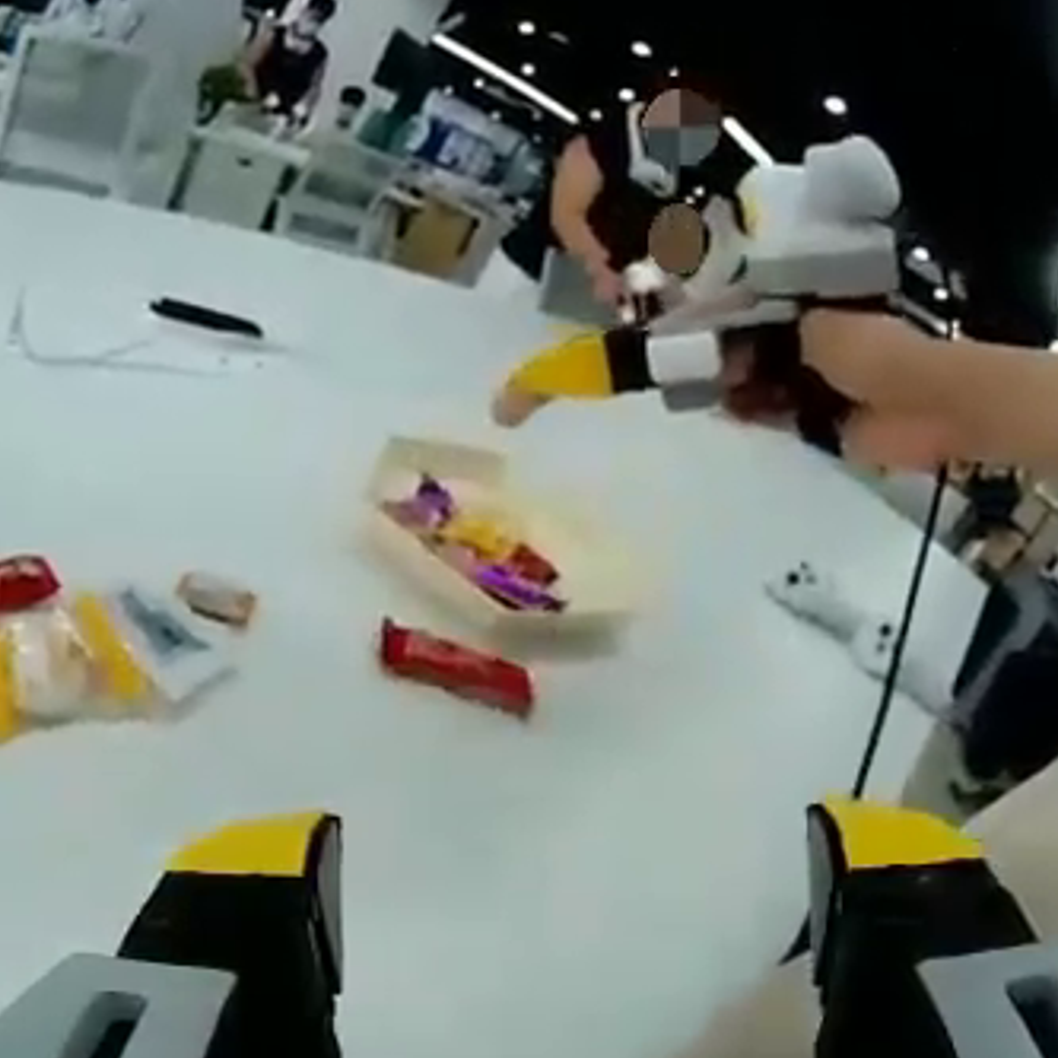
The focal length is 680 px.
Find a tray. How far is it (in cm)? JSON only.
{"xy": [602, 586], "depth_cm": 49.2}
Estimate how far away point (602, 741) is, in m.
0.359
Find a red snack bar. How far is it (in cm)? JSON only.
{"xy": [455, 659], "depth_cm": 33.8}
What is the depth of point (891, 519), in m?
1.572
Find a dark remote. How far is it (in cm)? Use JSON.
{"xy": [204, 316], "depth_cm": 56.0}
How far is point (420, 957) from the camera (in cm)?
19.8
